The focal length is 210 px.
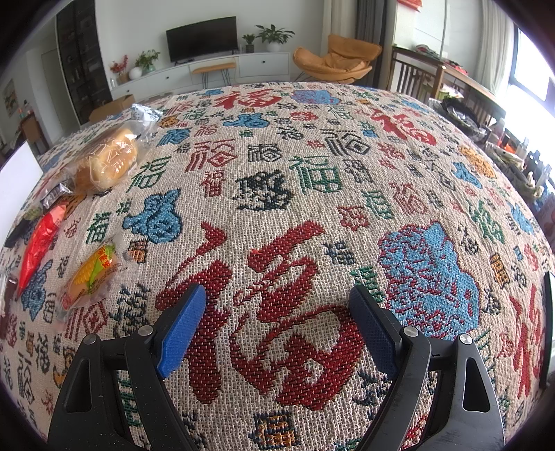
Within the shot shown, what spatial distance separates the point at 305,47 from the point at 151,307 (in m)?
2.873

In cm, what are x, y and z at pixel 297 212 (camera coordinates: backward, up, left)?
(-15.8, 1.3, -1.7)

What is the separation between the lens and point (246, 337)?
10.4 centimetres

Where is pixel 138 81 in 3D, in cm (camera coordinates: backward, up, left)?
(-180.6, 188.0, 172.9)

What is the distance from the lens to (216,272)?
0.421 ft

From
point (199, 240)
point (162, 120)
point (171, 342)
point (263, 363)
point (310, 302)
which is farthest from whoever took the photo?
point (162, 120)

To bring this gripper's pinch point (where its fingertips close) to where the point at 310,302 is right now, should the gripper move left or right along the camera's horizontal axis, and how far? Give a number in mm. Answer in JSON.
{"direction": "right", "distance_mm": 19}

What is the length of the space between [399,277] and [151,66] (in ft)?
10.300

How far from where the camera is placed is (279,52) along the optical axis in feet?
6.146

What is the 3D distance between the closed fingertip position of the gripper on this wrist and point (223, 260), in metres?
0.038

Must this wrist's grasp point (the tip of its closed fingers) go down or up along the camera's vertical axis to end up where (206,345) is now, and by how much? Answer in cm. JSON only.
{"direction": "down", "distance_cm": 2.6}

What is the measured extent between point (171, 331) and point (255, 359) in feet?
0.159

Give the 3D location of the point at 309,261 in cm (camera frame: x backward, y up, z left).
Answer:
(-13.2, -2.0, -2.2)

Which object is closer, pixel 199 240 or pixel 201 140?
pixel 199 240

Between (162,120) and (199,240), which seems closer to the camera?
(199,240)

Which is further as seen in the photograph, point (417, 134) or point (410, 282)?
point (417, 134)

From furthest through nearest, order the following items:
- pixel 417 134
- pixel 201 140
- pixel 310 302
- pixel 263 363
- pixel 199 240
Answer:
1. pixel 417 134
2. pixel 201 140
3. pixel 199 240
4. pixel 310 302
5. pixel 263 363

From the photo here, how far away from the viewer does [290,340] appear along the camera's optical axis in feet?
0.336

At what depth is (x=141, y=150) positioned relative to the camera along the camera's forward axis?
211mm

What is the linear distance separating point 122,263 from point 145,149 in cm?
17.3

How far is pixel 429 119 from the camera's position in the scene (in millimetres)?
319

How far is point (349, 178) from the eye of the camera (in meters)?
0.180

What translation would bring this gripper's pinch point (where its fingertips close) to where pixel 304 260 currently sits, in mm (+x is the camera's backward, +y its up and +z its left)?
(-3, 17, -17)

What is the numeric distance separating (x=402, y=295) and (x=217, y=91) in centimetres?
47.3

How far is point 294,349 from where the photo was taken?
99 mm

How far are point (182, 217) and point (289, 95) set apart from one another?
1.021 ft

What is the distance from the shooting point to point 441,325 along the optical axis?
0.319 feet
